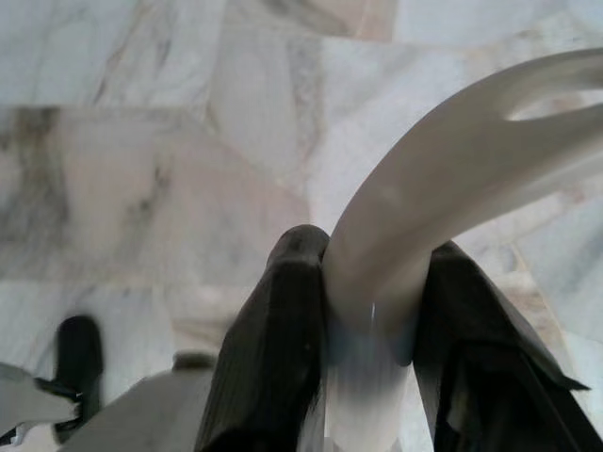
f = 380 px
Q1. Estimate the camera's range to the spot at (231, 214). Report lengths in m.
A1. 0.678 metres.

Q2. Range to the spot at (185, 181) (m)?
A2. 0.681 metres.

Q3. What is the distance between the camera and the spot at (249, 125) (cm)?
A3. 69.6 centimetres.

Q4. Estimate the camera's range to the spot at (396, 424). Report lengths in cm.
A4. 9.6 centimetres.

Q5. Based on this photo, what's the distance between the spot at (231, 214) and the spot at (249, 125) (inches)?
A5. 6.5 inches.

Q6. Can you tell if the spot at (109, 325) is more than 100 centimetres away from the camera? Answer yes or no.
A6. No.

